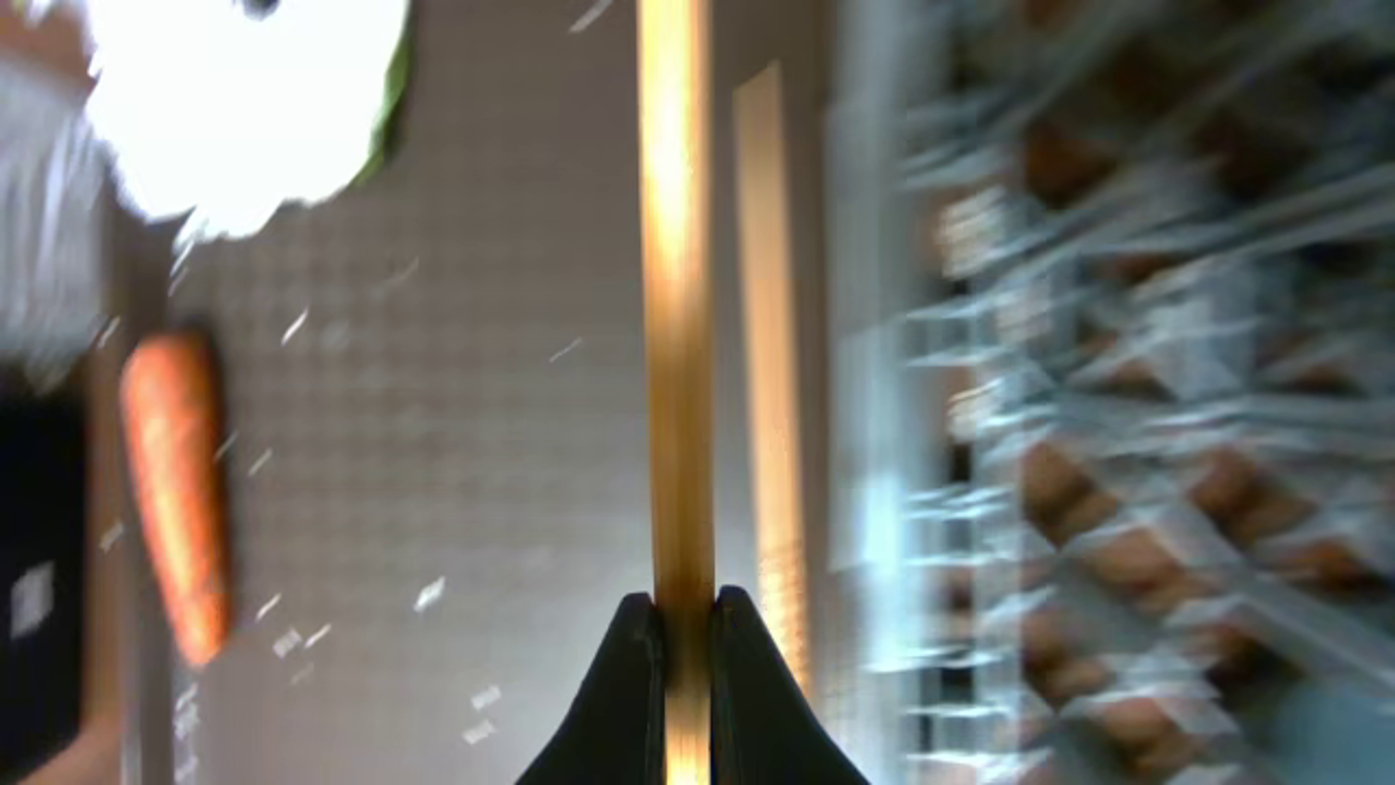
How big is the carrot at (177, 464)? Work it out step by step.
Actual size ≈ 13.9 cm
Opposite edges: (160, 336), (205, 664)
Size in pixels = √((205 - 160)² + (664 - 336)²) = 331 px
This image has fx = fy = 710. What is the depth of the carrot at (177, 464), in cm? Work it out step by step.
Depth = focal length · actual size / size in pixels = 710 · 13.9 / 331 = 29.8 cm
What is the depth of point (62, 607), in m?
0.311
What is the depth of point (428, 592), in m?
0.286
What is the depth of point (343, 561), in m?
0.293
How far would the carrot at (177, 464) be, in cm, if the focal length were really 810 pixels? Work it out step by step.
Depth = focal length · actual size / size in pixels = 810 · 13.9 / 331 = 34.0 cm
